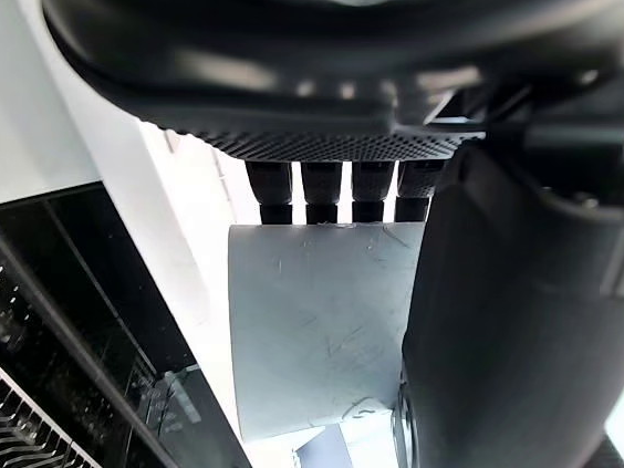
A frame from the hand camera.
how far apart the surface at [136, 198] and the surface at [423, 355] 25 centimeters
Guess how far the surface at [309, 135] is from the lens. 6 centimeters
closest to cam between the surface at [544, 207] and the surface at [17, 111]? The surface at [544, 207]
